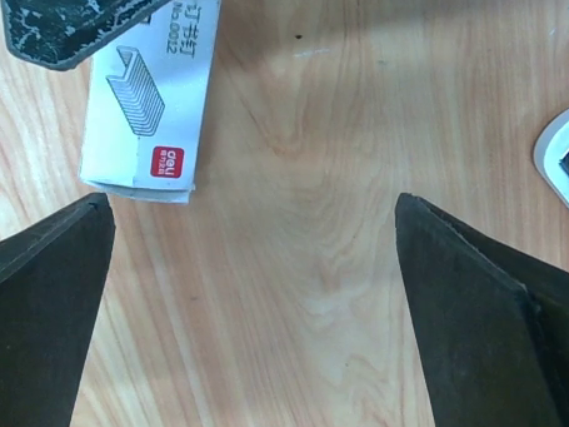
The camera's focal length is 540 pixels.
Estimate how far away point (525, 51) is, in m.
0.162
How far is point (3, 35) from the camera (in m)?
0.153
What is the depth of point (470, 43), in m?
0.161
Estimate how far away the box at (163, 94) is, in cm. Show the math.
True size: about 3.0 cm
Edge pixels: (90, 85), (204, 100)
Size in pixels = sqrt((204 - 90)^2 + (100 - 85)^2) = 115 px
Distance = focal length * true size / size in pixels = 540 * 3.0 / 115 = 14.1 cm
